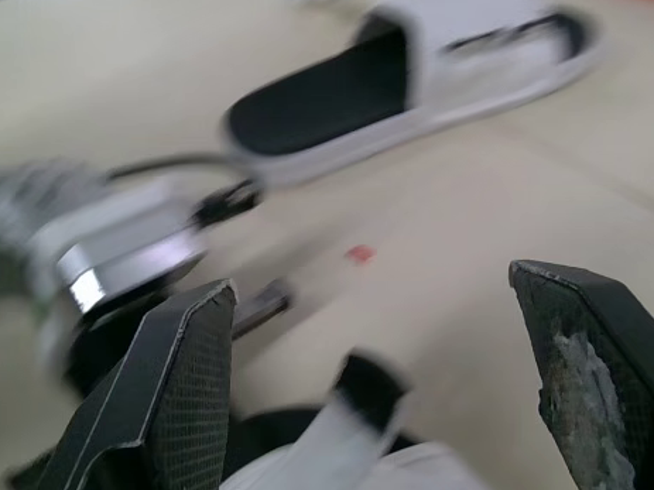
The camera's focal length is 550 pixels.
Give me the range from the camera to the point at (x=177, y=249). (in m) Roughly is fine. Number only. 0.21
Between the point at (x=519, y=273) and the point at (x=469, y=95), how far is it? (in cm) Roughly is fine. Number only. 25
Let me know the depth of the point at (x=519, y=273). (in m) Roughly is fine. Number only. 0.10
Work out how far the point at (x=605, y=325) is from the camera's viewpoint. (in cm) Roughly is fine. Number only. 7
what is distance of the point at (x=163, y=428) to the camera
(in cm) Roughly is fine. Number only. 6
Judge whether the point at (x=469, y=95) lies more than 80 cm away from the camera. No
